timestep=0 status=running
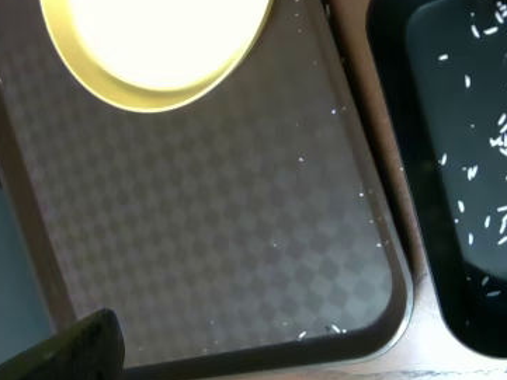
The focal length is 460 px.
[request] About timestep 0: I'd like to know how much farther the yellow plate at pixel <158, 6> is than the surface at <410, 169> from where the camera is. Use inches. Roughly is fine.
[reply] 3 inches
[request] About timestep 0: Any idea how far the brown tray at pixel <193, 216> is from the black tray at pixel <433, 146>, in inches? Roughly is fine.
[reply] 7 inches
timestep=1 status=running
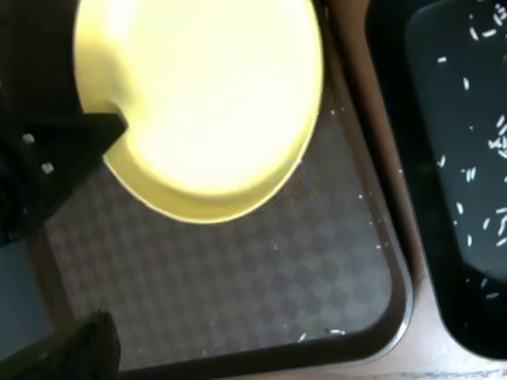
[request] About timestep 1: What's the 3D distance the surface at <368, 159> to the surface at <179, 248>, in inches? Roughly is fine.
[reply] 6 inches
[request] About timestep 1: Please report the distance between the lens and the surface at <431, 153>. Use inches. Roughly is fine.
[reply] 9 inches
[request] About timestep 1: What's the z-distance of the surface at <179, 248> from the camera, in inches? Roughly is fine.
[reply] 13 inches
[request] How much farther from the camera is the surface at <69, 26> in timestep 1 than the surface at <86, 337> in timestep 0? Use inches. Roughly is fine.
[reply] 10 inches
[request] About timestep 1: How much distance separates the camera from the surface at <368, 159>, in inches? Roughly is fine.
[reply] 10 inches
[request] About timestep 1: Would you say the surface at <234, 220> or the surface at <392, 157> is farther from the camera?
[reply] The surface at <234, 220>
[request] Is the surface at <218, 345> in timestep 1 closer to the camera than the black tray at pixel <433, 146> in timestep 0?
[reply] Nope
